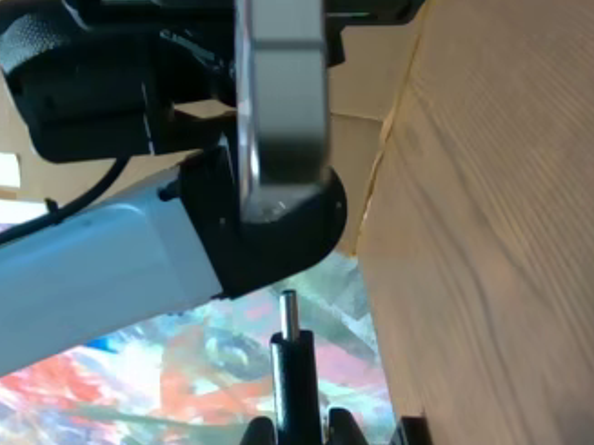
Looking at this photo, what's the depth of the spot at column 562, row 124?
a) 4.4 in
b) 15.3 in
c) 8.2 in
b

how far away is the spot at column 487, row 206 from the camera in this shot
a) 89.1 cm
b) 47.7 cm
b

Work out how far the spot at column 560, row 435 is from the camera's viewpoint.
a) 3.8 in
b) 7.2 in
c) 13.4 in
c

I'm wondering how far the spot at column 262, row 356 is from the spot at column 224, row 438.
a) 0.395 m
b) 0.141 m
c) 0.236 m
c

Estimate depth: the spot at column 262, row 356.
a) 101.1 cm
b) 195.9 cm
a

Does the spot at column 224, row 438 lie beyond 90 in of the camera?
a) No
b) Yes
a

